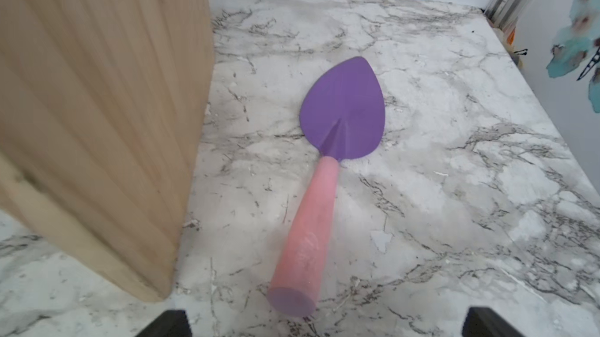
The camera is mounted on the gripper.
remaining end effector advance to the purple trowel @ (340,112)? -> 0.183 m
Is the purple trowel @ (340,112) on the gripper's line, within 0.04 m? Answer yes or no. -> yes
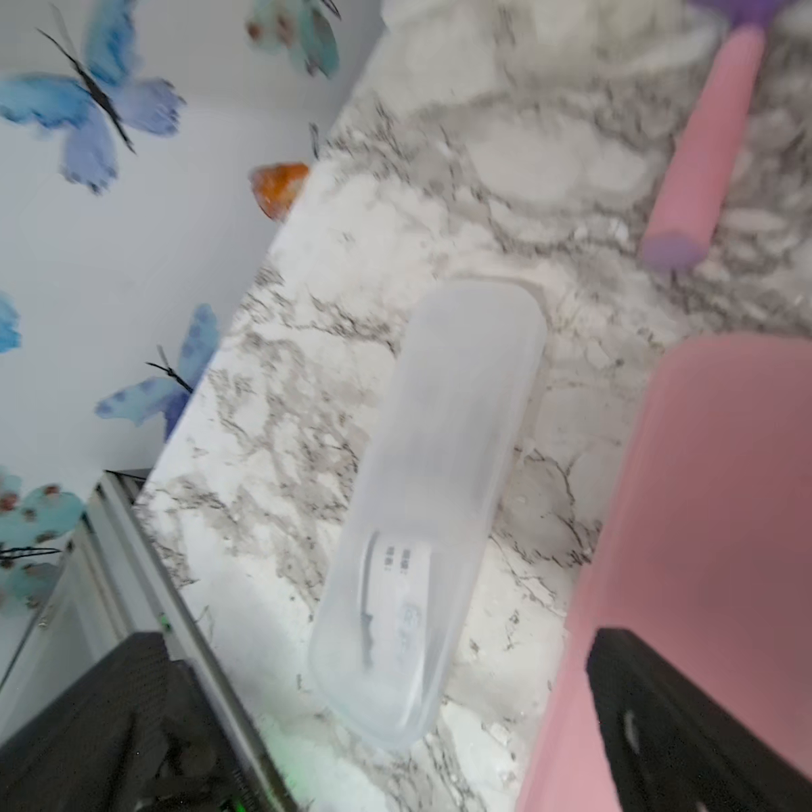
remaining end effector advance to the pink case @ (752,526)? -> 0.068 m
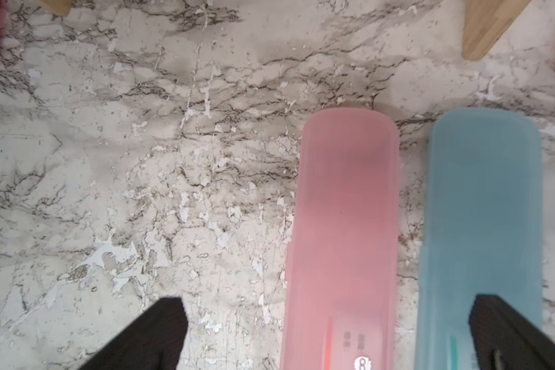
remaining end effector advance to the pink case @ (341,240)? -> 0.111 m
